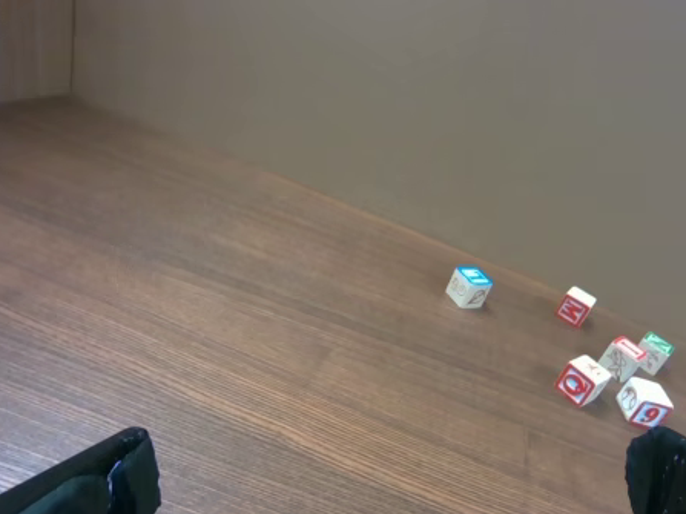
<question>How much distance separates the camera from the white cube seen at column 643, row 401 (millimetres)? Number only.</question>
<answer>423</answer>
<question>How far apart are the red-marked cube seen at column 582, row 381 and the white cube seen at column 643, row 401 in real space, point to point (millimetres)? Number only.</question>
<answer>55</answer>
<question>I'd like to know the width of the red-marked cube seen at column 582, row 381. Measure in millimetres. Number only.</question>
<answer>33</answer>
